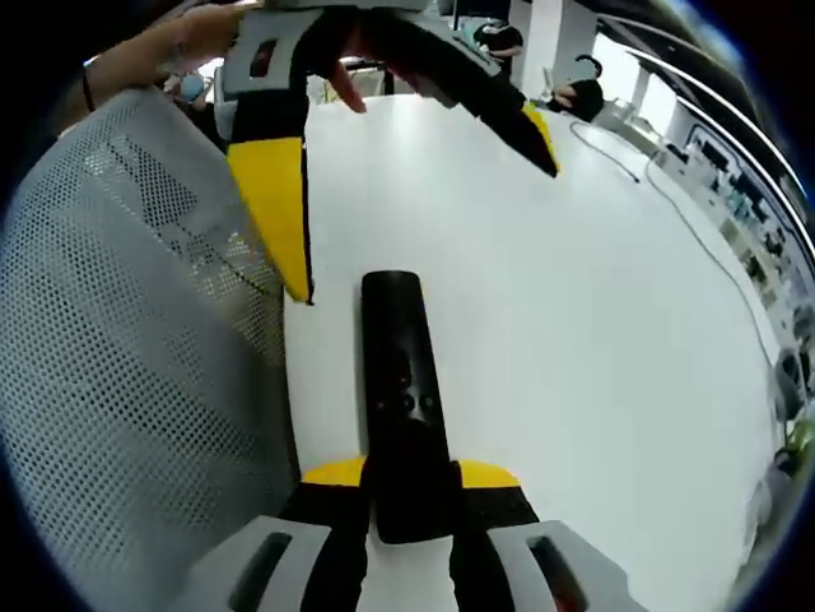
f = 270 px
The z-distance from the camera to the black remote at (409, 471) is 0.109 meters.
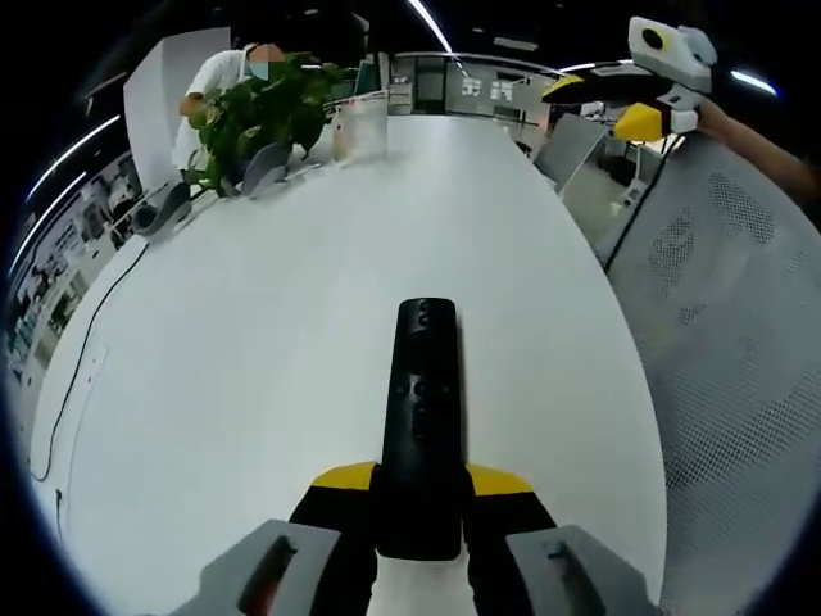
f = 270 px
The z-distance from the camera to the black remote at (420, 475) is 0.102 meters.
